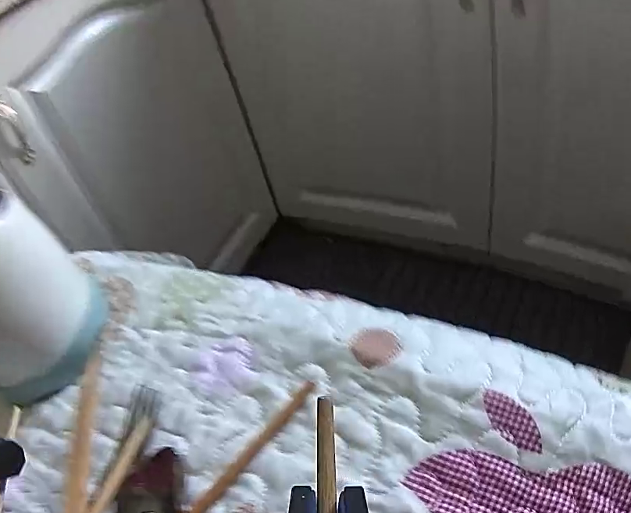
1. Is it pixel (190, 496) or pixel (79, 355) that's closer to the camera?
Pixel (190, 496)
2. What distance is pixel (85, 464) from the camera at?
9.0 in
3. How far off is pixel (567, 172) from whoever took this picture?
26.9 in
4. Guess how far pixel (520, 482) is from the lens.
7.1 in
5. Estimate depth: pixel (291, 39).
29.2 in
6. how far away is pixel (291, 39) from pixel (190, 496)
28.3 in
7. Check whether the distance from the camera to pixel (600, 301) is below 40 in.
Yes
